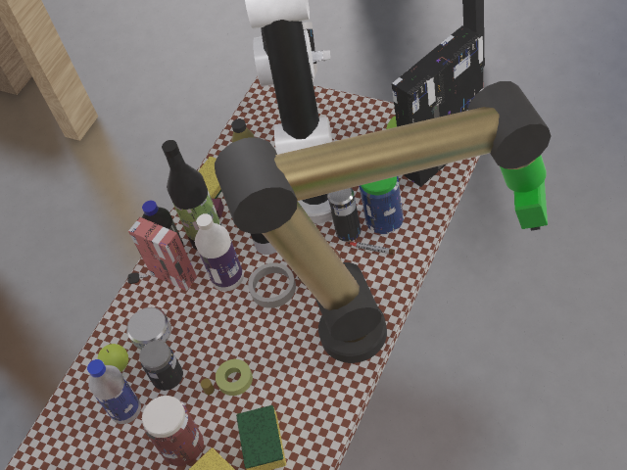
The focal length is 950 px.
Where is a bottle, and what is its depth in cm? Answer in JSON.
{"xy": [187, 191], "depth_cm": 188.3}
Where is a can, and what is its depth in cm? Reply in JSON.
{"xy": [148, 326], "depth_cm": 190.5}
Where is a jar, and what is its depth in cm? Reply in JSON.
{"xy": [382, 205], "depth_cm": 190.7}
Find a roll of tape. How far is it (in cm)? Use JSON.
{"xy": [265, 271], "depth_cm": 196.9}
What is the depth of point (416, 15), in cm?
345.1
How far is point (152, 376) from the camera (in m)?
1.804
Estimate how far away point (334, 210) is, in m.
1.912
